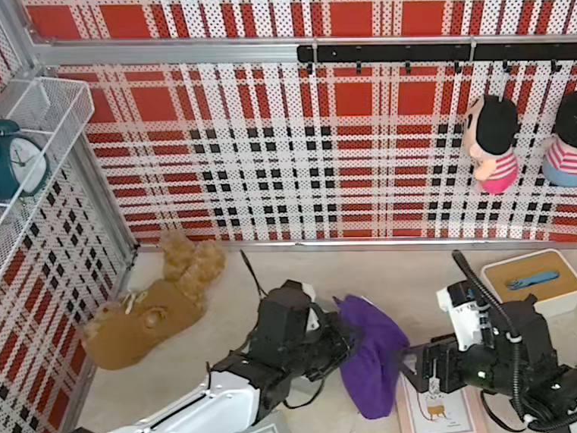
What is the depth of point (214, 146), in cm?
109.3
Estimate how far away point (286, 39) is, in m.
0.916
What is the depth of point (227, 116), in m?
1.036
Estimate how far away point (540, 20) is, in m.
0.901
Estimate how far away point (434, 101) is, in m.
1.025
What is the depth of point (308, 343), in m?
0.765
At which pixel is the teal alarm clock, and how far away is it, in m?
(9, 164), 0.721 m
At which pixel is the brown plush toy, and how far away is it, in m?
(126, 330), 0.981 m
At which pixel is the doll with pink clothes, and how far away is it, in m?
(491, 133), 0.993 m
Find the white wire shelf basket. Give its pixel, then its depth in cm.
(54, 113), 92.1 cm
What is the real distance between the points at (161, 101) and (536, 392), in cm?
81.7
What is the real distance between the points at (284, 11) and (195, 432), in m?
0.684
